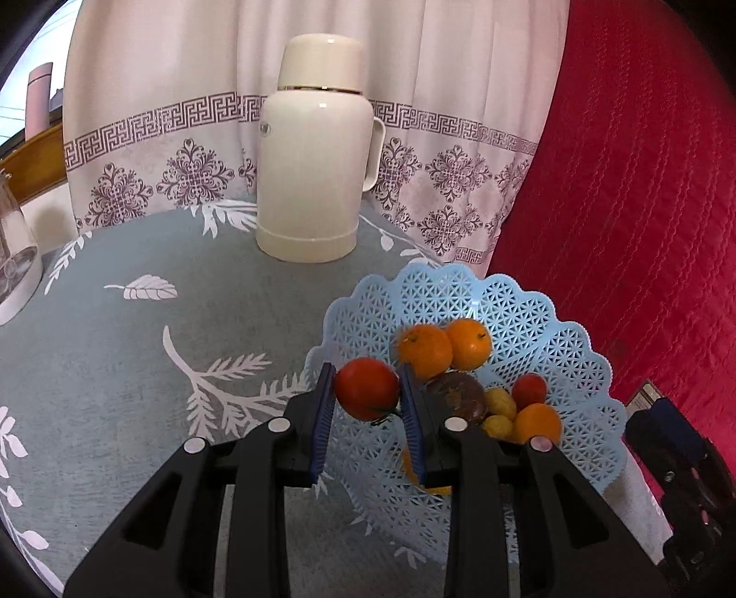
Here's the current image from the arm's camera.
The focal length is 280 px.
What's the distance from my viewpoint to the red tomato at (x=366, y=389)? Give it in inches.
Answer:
4 inches
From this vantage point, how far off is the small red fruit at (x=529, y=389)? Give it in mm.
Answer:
174 millimetres
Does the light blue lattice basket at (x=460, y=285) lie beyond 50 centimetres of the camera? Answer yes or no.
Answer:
no
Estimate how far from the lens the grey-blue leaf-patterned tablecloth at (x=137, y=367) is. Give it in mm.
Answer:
161 millimetres
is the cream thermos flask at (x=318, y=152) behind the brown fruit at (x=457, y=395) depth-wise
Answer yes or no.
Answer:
yes
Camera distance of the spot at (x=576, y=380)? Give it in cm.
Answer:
17 centimetres
